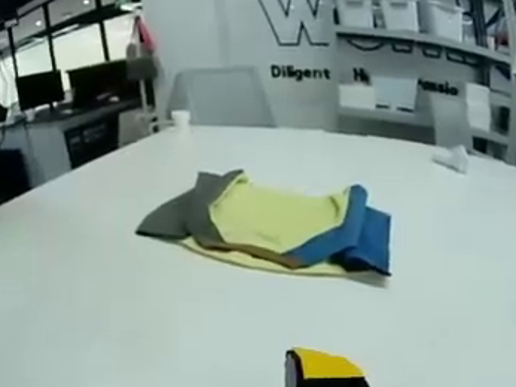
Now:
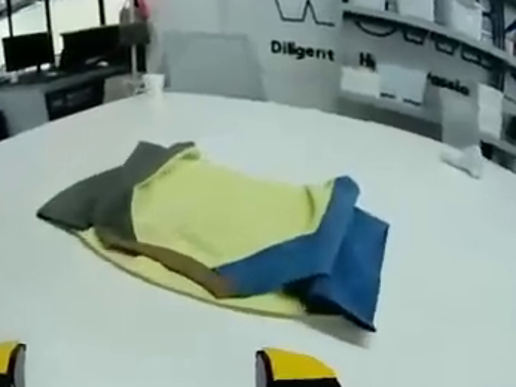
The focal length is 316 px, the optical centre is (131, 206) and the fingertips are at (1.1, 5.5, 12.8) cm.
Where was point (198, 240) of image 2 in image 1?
[268, 236]
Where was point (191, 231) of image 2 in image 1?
[261, 231]
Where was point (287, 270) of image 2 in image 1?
[330, 247]
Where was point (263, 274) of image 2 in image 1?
[316, 252]
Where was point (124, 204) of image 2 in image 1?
[207, 218]
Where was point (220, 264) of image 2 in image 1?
[287, 250]
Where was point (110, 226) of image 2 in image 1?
[204, 233]
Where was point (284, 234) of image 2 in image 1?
[323, 227]
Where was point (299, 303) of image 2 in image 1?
[341, 267]
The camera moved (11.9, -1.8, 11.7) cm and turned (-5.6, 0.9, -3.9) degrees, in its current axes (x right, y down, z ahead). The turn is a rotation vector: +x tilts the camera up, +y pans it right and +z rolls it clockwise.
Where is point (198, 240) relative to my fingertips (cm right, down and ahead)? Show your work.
Same point in image 1: (268, 236)
Lens distortion: too large to triangulate
Estimated depth: about 30.7 cm
Right of the camera: about 6.7 cm
Down from the camera: about 3.4 cm
Offset = (right, down, depth) - fingertips = (6.7, 3.4, 30.7) - (1.1, 5.5, 12.8) = (5.6, -2.1, 17.9) cm
Is that point where the fingertips would close? no
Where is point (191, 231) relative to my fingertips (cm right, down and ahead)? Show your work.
Same point in image 1: (261, 231)
Lens distortion: too large to triangulate
Estimated depth: about 32.1 cm
Right of the camera = (x - centre x) * depth / focal length = (191 - 131) * 32.1 / 316 = 6.1 cm
Down from the camera = (y - centre y) * depth / focal length = (231 - 206) * 32.1 / 316 = 2.5 cm
Offset = (right, down, depth) - fingertips = (6.1, 2.5, 32.1) - (1.1, 5.5, 12.8) = (5.0, -3.0, 19.3) cm
Is that point where the fingertips would close? no
